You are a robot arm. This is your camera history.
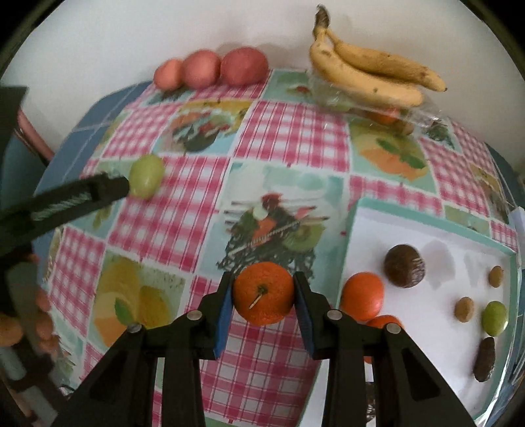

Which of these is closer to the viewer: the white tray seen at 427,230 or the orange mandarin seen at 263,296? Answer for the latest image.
The orange mandarin.
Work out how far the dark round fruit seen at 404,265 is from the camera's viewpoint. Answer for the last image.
12.0 cm.
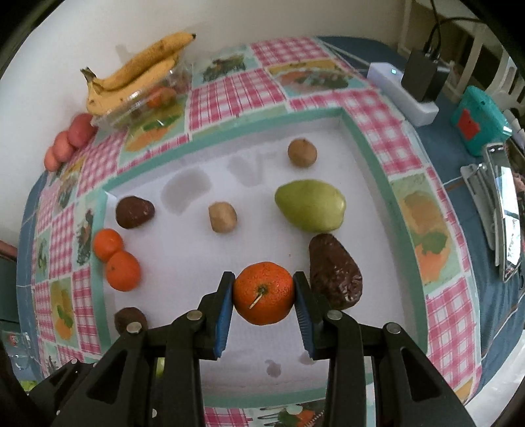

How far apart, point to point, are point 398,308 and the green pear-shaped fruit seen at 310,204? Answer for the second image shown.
11.3 cm.
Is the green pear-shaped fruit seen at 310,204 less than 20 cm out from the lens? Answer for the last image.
Yes.
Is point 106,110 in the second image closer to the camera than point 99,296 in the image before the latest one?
No.
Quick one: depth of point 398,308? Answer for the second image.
12.7 cm.
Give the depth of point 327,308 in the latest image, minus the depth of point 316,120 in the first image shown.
-13.5 cm.
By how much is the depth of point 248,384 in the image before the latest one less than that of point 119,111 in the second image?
9.0 cm.
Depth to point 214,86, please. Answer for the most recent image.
24.8 cm.
